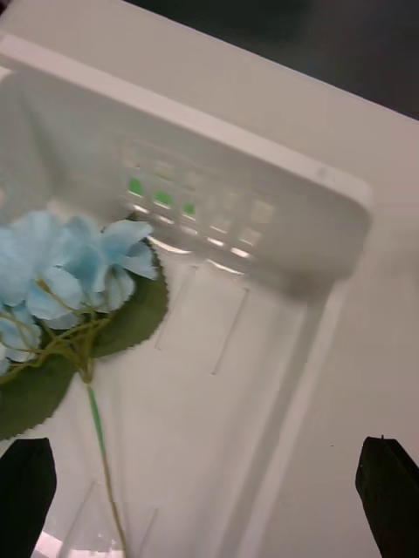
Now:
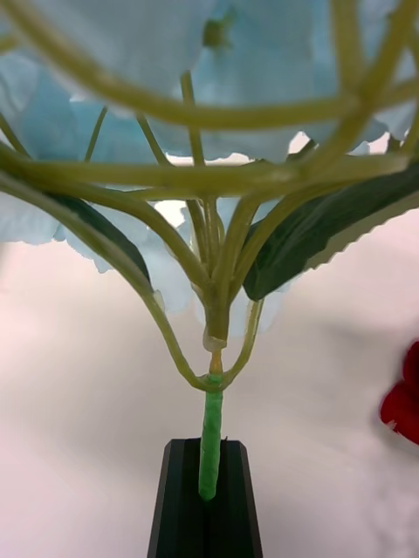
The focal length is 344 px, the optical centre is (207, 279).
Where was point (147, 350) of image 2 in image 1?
out of view
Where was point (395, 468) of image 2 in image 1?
out of view
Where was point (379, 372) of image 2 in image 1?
out of view
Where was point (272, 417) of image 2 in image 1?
out of view
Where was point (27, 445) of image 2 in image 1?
out of view
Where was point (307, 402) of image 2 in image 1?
out of view
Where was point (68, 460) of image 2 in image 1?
out of view
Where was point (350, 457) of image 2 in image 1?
out of view
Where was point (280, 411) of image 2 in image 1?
out of view
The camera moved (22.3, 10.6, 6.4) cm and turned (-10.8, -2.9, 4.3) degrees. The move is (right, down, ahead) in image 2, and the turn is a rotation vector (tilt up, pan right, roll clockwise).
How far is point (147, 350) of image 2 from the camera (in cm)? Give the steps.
In image 1: out of view, so can't triangulate
Depth by eye ~ 22.4 cm
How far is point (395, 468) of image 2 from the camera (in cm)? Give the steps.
In image 1: out of view, so can't triangulate
Depth by eye ~ 22.3 cm
